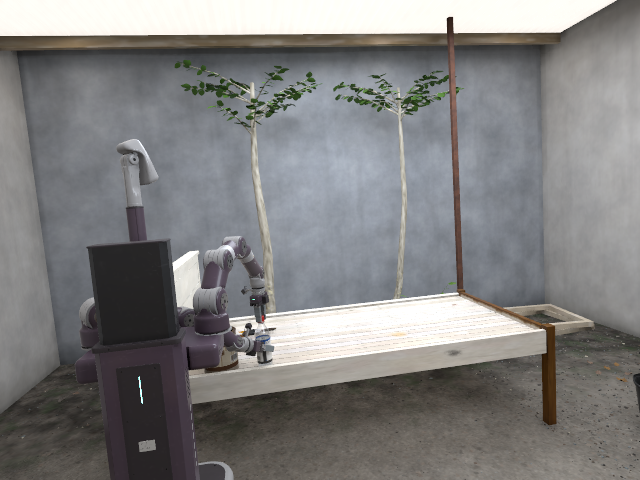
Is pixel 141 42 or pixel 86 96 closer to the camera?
pixel 141 42

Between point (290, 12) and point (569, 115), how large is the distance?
2716 millimetres

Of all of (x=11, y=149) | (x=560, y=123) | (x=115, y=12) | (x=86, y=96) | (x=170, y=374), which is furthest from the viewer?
(x=560, y=123)

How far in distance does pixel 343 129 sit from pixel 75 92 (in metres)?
2.34

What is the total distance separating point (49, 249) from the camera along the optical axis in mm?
3435

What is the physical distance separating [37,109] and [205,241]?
1753 mm

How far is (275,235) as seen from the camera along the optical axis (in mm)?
3738

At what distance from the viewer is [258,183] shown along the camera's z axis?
329.6 centimetres

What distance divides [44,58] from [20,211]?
4.273ft

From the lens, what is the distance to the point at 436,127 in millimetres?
3903

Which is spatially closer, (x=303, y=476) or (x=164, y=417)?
(x=164, y=417)

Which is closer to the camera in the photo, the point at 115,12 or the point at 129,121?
the point at 115,12

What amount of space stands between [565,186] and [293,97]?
2.73 m

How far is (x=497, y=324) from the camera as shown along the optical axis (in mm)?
2292

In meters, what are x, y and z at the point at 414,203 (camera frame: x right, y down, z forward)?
(0.937, -0.362, 3.932)

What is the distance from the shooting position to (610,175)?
3.35m

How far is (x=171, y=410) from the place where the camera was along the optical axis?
118.6 centimetres

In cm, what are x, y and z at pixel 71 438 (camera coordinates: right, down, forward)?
(-146.2, 116.8, 233.3)

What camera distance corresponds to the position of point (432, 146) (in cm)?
391.3

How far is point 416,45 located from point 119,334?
3462mm

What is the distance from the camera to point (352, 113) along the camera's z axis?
12.333ft

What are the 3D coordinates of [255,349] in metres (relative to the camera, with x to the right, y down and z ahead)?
(-0.296, 0.503, 1.822)

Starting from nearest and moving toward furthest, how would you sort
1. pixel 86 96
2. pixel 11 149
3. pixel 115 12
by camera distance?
pixel 115 12 < pixel 11 149 < pixel 86 96
